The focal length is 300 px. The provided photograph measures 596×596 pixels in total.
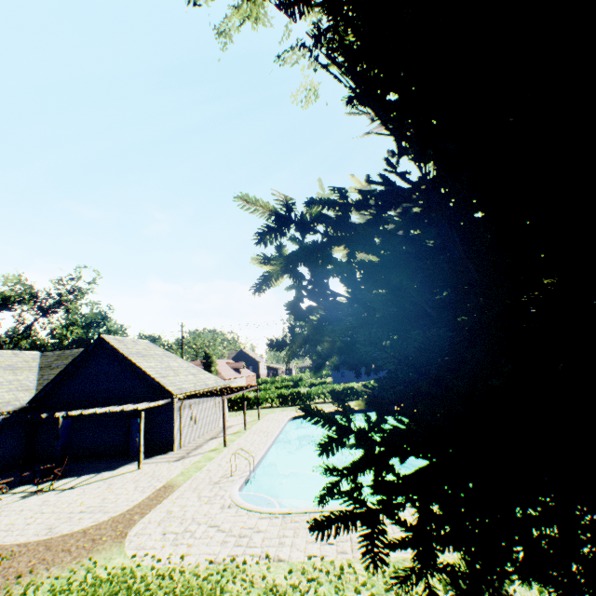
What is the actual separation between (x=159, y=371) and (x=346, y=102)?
2166 centimetres

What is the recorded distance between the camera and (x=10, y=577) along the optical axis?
7457 millimetres

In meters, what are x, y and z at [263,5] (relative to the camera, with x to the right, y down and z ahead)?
(-1.15, -9.63, 9.80)

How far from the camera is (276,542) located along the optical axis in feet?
25.9

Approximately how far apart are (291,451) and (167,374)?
1299 cm

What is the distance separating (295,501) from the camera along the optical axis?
13.1m

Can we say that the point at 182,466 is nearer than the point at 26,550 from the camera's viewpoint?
No

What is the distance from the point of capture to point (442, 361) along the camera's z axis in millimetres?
4086

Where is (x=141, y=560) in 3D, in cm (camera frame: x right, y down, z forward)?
(-404, 675, 767)

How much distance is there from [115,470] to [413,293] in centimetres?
1911

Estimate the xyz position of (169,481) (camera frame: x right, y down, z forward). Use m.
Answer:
(-5.72, 8.22, 13.31)

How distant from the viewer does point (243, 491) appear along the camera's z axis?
1259 cm

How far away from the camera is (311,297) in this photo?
446 cm

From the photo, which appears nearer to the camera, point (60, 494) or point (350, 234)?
point (350, 234)

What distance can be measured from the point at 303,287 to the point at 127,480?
1542cm

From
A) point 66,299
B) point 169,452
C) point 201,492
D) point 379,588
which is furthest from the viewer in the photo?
point 66,299

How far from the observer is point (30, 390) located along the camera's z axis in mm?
21250

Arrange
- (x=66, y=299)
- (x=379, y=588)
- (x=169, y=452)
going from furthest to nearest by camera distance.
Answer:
1. (x=66, y=299)
2. (x=169, y=452)
3. (x=379, y=588)

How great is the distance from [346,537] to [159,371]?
681 inches

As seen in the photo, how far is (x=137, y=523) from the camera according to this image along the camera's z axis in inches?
380

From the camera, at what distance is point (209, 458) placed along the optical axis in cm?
1645

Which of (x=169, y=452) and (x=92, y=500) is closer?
(x=92, y=500)

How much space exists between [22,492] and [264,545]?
44.5 feet
